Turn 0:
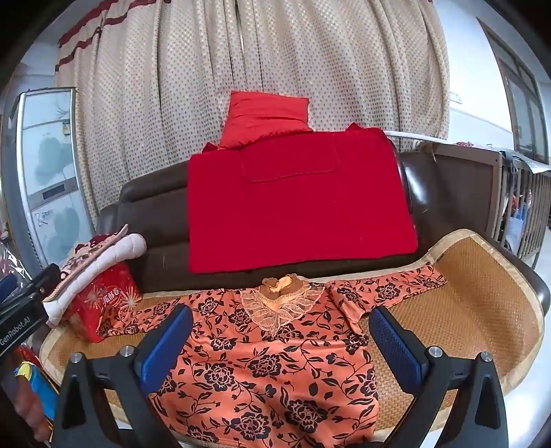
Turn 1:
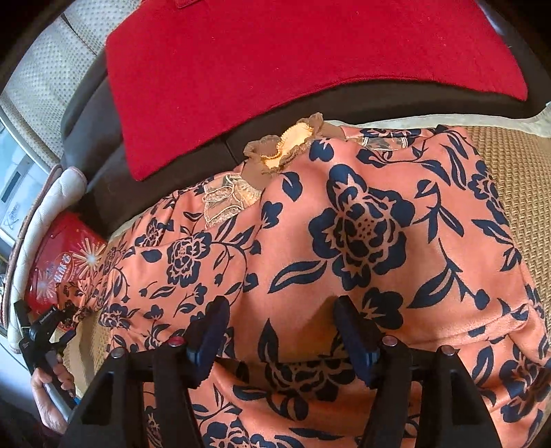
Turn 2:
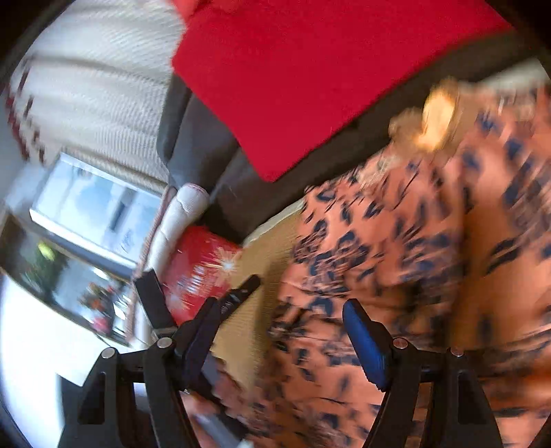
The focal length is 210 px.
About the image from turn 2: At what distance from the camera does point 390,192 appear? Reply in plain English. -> Approximately 0.171 metres.
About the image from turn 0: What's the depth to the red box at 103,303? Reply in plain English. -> Close to 0.459 metres.
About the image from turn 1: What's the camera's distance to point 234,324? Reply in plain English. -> Point 234,324 sits about 0.128 metres away.
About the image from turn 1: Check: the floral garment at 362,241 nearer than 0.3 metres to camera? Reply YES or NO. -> YES
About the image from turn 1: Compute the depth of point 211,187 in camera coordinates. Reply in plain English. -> Somewhere near 0.238 metres.
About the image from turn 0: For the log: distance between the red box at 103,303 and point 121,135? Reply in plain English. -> Close to 0.993 metres.
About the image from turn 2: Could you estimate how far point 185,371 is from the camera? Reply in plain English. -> 0.062 metres from the camera.
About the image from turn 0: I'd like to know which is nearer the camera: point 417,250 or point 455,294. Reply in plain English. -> Going with point 455,294.
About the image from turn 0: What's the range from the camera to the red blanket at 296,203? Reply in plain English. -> Approximately 0.803 metres.
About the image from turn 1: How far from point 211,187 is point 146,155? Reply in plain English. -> 0.205 metres or so.
